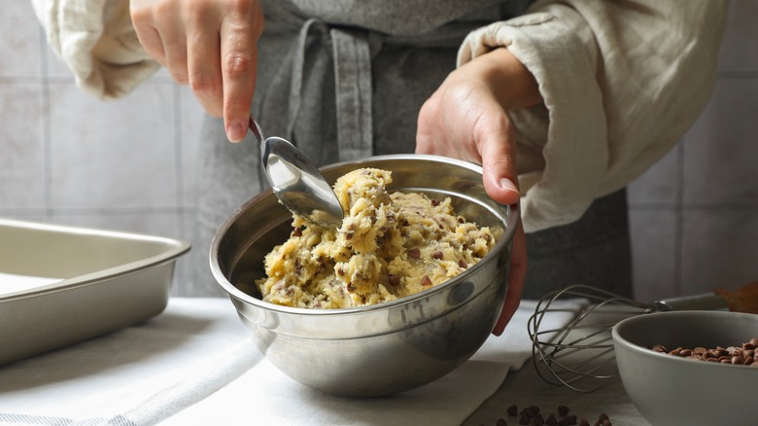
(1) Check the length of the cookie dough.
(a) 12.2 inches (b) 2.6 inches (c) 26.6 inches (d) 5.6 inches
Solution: (d) 5.6 inches
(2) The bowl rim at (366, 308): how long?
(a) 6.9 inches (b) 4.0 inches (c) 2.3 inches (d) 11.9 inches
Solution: (a) 6.9 inches
